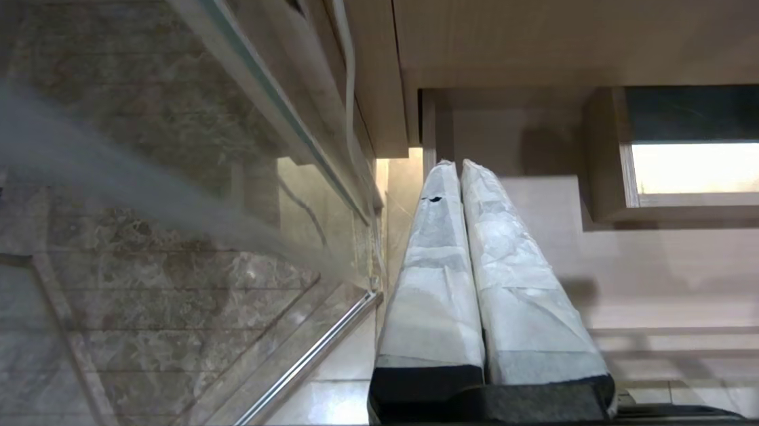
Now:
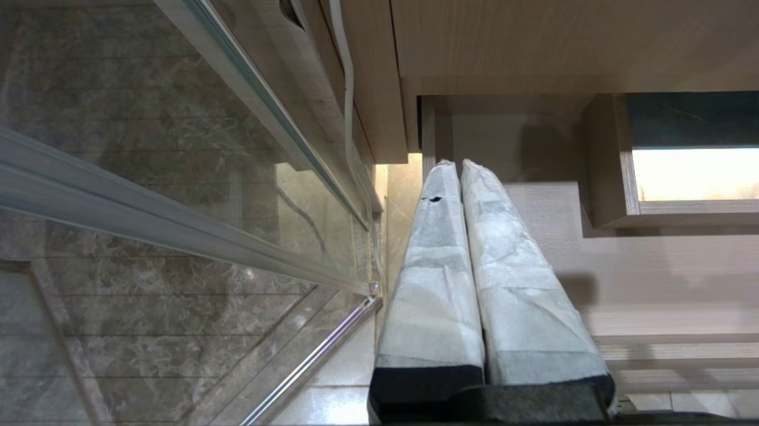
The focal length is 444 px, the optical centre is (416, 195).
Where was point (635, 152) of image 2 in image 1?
[634, 147]
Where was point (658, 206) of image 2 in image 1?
[657, 199]
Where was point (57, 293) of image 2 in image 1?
[59, 287]
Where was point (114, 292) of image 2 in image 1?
[115, 287]
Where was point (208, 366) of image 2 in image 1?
[209, 360]
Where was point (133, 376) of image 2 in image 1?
[135, 370]
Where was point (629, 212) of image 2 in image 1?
[629, 205]
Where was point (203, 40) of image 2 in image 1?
[207, 26]
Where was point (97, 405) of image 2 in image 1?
[99, 398]
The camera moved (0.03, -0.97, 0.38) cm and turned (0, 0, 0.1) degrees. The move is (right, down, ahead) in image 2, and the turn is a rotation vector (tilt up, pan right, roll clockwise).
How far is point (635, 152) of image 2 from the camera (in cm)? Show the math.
Match in image 1: (634, 147)
Lens distortion: small
Without the rotation = (634, 147) rotated by (0, 0, -0.1) degrees = (634, 147)
Disparity in y = 147 − 152 = -5 px, too small to triangulate
Estimated depth ≈ 68.4 cm
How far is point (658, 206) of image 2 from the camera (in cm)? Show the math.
Match in image 1: (657, 199)
Lens distortion: small
Without the rotation = (657, 199) rotated by (0, 0, -0.1) degrees = (657, 199)
Disparity in y = 199 − 206 = -7 px, too small to triangulate
Estimated depth ≈ 55.1 cm
